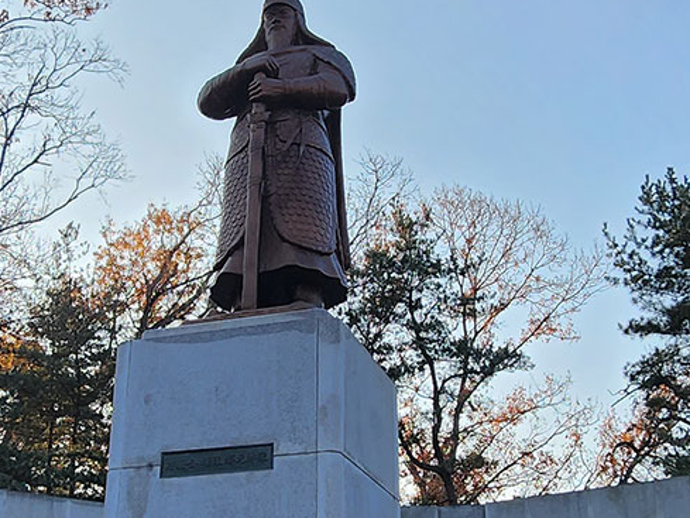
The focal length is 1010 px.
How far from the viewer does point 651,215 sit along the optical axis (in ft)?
90.4

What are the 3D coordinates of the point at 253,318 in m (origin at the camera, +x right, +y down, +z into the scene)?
(-0.73, 0.49, 8.05)

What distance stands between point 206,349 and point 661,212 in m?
21.8

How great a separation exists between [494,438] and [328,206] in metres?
22.4

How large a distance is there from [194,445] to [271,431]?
64 centimetres

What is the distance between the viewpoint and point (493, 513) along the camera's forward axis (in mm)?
18463

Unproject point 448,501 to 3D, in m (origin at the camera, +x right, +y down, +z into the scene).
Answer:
(2.92, 6.90, 28.04)

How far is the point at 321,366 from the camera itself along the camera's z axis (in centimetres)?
751

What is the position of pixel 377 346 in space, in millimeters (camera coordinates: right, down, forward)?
(920, 2514, 28304)

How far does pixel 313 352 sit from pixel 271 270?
1.15 metres

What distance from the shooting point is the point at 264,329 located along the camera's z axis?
25.6 feet

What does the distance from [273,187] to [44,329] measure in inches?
788

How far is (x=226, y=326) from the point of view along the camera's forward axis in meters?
7.92

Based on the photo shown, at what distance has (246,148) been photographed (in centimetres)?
909

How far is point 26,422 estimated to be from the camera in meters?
27.8

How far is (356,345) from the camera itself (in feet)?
26.3

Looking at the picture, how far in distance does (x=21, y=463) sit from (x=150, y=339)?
18.3 m

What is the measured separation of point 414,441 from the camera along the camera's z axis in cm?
2929
